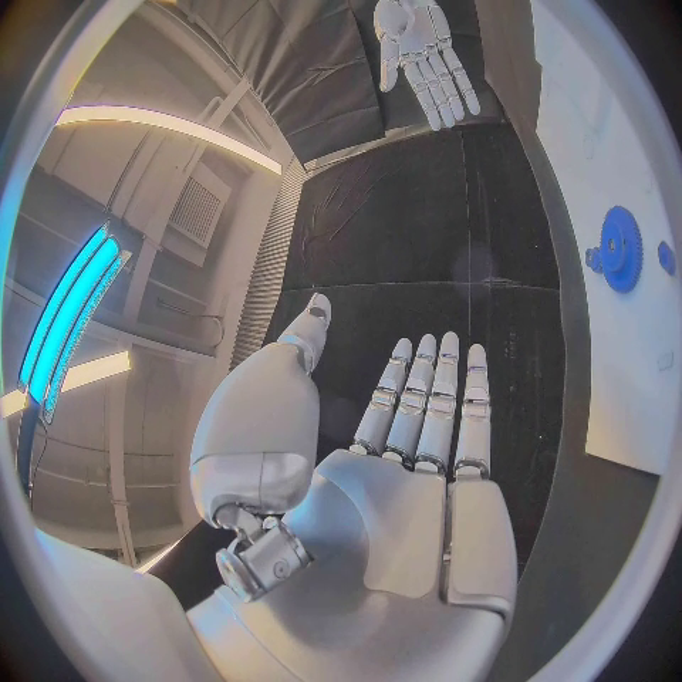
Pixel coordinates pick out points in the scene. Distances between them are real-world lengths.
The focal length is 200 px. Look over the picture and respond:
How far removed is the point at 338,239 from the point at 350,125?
2.225 feet

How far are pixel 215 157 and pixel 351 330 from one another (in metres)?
2.106

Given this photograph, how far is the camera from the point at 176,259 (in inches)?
50.83

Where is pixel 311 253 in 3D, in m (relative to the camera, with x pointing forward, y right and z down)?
(1.046, -0.188, -0.411)

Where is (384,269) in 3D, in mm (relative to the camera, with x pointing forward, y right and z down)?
(807, 174, -259)

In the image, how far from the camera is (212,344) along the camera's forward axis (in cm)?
145.4

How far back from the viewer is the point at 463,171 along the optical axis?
0.697 m

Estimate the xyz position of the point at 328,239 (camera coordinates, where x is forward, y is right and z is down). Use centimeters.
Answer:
(100.1, -8.7, -45.9)

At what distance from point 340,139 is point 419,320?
44.42 inches

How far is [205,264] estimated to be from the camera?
144.9 cm

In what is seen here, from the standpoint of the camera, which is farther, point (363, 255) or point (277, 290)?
point (277, 290)

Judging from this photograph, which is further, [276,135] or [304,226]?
[276,135]

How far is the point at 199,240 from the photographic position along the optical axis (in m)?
1.415

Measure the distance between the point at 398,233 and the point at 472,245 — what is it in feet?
1.075

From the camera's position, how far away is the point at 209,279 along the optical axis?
1468 mm

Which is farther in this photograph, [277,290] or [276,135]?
[276,135]

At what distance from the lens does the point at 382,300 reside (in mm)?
780

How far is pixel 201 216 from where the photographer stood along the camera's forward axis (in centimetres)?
138.6

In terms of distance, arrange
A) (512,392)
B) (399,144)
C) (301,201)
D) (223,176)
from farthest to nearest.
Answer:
(223,176)
(301,201)
(399,144)
(512,392)

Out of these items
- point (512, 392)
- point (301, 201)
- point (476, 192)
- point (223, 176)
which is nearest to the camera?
point (512, 392)

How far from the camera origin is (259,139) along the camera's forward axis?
5.637 feet

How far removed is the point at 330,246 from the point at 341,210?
0.645 ft

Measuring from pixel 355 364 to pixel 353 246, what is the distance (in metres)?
0.475
